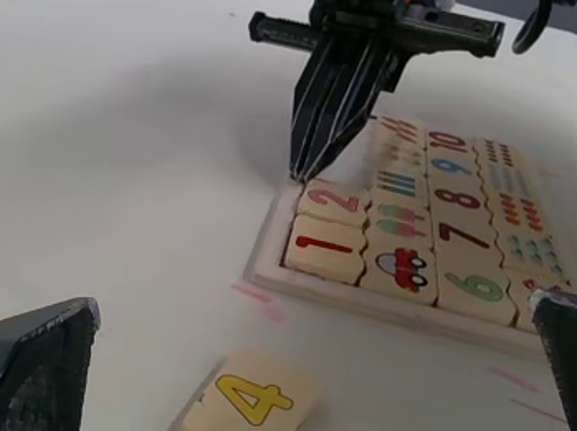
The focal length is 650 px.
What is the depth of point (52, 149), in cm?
26.6
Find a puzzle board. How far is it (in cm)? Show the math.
Location: (442, 245)
Edge pixels: (282, 188), (570, 264)
Size in the image = √((570 − 282)² + (264 − 188)²) = 298 px
Real size ≈ 12.3 cm
Depth = focal length × real size / size in the image = 650 × 12.3 / 298 = 26.8 cm
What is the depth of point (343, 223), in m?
0.255
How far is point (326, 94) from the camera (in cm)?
27.5
